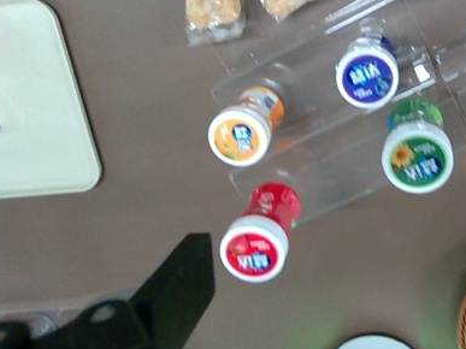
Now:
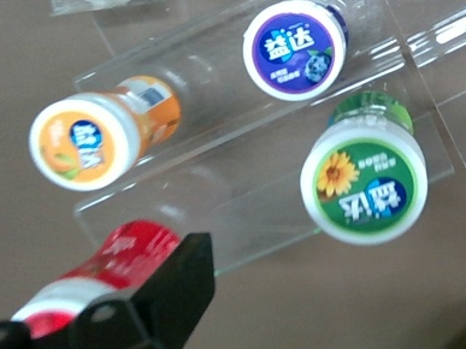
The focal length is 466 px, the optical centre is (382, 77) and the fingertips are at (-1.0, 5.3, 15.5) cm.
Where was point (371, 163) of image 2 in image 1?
[421, 148]
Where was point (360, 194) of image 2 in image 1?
[415, 165]
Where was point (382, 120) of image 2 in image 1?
[426, 124]
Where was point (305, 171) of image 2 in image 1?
[384, 154]
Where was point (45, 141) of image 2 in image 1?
[217, 137]
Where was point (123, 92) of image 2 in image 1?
[255, 102]
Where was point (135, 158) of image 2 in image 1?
[268, 144]
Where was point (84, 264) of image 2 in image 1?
[250, 208]
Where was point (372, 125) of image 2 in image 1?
[421, 128]
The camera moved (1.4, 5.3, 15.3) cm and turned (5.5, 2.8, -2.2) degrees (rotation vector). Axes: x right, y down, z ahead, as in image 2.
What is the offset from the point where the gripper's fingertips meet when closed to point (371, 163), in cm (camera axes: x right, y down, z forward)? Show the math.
In image 1: (421, 148)
Lens distortion: small
Without the rotation = (421, 148) rotated by (-5.5, -2.8, 2.2) degrees = (395, 195)
Parallax in y = 195 - 163 = 32 px
Pixels from centre = 195 - 77 = 118 px
Depth = (focal length · move down - pixels from centre · move ahead) / parallax = (466 · 5.3 - 118 · 15.3) / 32 = (2469.8 - 1805.4) / 32 = 664.4 / 32 = 20.8 cm
Right of the camera = (x - centre x) · depth / focal length = (371 - 382) · 20.8 / 466 = -0.5 cm
Down from the camera = (y - centre y) · depth / focal length = (163 - 77) · 20.8 / 466 = 3.8 cm
From the fingertips = (right, down, depth) - fingertips = (-0.5, 3.8, 20.8) - (-1.0, 5.3, 15.5) = (0.5, -1.5, 5.3) cm
Between the fingers? no
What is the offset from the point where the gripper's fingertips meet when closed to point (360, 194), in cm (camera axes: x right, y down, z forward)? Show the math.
In image 1: (415, 165)
Lens distortion: small
Without the rotation = (415, 165) rotated by (-5.5, -2.8, 2.2) degrees = (388, 213)
Parallax in x = 388 - 360 = 28 px
Pixels from centre = 388 - 382 = 6 px
Depth = (focal length · move right - pixels from centre · move ahead) / parallax = (466 · 1.4 - 6 · 15.3) / 28 = (652.4 - 91.8) / 28 = 560.6 / 28 = 20.0 cm
Right of the camera = (x - centre x) · depth / focal length = (360 - 382) · 20.0 / 466 = -0.9 cm
Down from the camera = (y - centre y) · depth / focal length = (194 - 77) · 20.0 / 466 = 5.0 cm
From the fingertips = (right, down, depth) - fingertips = (-0.9, 5.0, 20.0) - (-1.0, 5.3, 15.5) = (0.1, -0.3, 4.5) cm
Between the fingers? no
